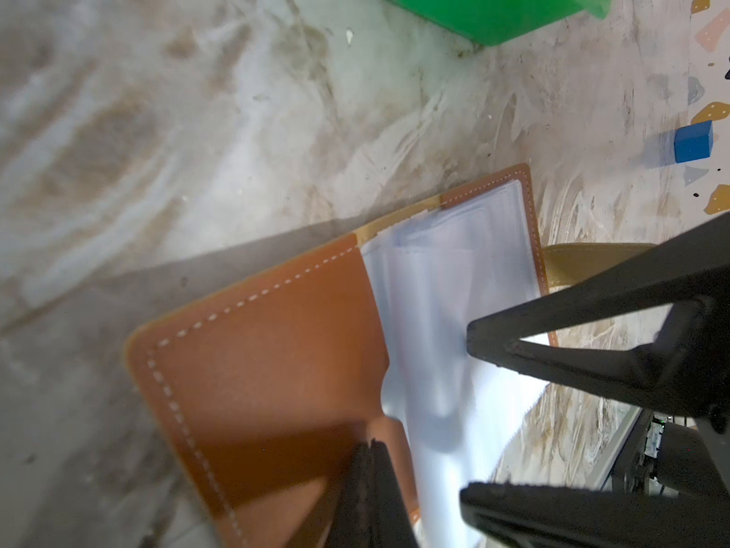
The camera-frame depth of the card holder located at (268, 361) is 7.7 cm.
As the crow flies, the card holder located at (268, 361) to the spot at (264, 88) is 6.5 cm.
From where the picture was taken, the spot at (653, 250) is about 8.6 cm away.
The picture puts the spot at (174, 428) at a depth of 6.5 cm.
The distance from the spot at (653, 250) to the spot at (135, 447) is 13.9 cm.
